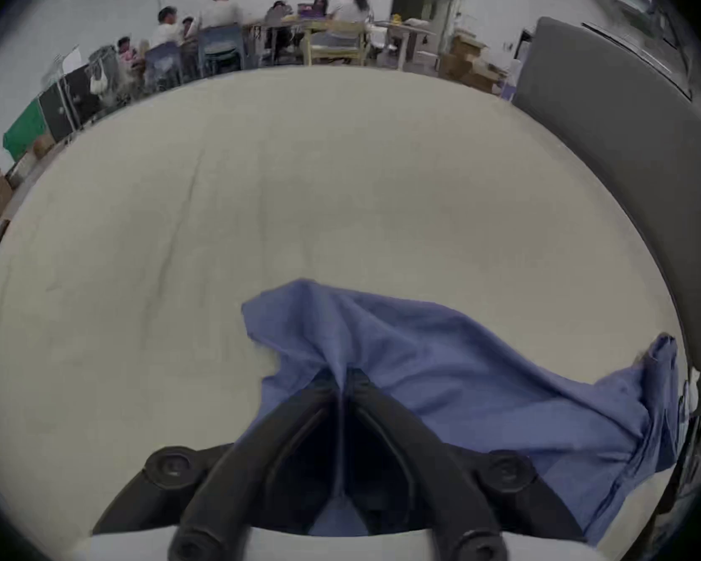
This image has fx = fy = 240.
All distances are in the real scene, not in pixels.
The distance separating the spot at pixel (164, 304) and the spot at pixel (210, 197) is roughly 12.3 cm.
Between the spot at pixel (171, 181) and the spot at pixel (427, 135), the one that lies farther from the camera is the spot at pixel (427, 135).
The nearer to the camera, of the spot at pixel (210, 197) and the spot at pixel (164, 304), is the spot at pixel (164, 304).
